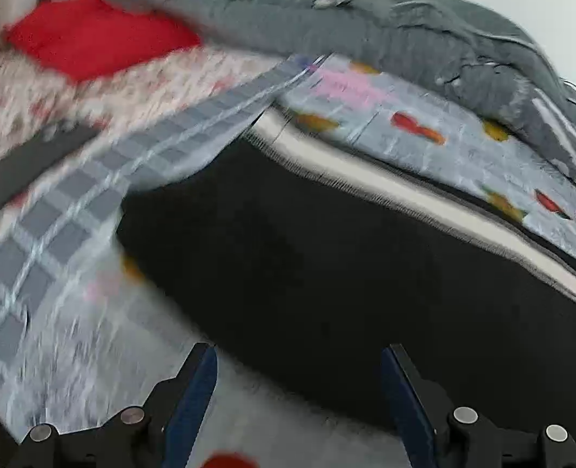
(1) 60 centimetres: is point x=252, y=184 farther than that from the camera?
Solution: nope
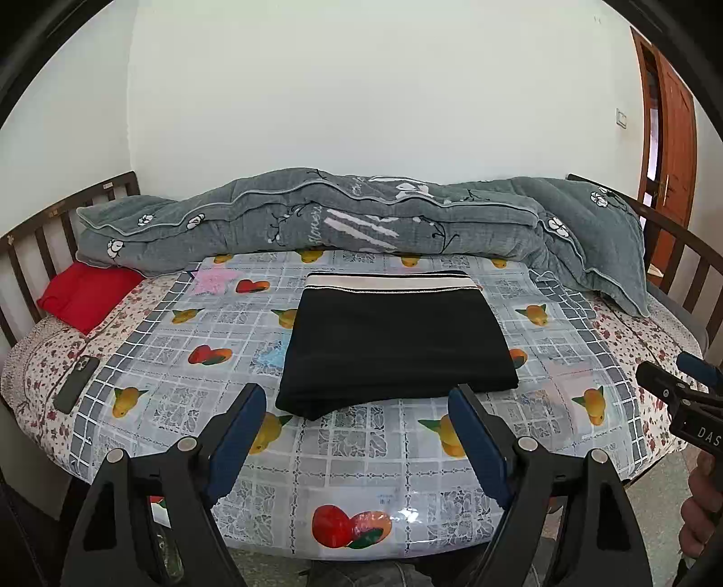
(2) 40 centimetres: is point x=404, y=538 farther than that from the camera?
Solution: nope
